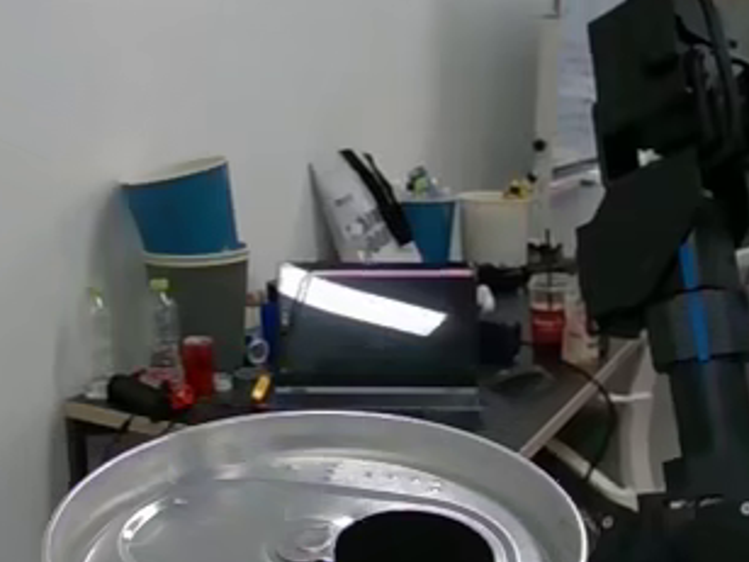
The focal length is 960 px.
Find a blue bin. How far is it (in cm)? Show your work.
Location: (190, 205)
Endpoints: (134, 218), (232, 202)
Apparent span = √((232 - 134)² + (218 - 202)²) = 99 px
Real span ≈ 18.3 cm
Depth = focal length × real span / apparent span = 960 × 18.3 / 99 = 177.5 cm
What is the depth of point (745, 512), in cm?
35.4
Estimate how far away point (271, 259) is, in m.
2.208
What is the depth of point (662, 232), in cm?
38.4
